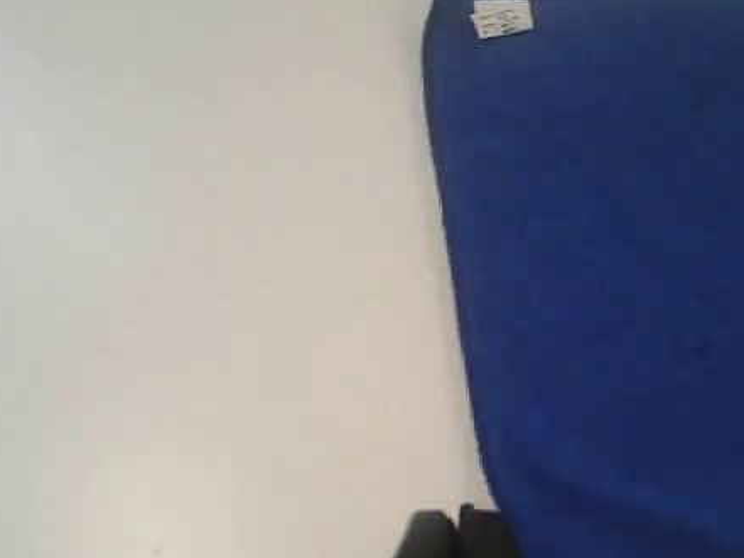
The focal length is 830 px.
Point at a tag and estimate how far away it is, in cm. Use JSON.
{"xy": [498, 17], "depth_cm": 39.0}
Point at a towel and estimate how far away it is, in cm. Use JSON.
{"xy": [717, 305], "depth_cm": 34.3}
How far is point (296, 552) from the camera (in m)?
0.322
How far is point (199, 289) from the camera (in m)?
0.361
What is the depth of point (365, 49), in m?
0.403
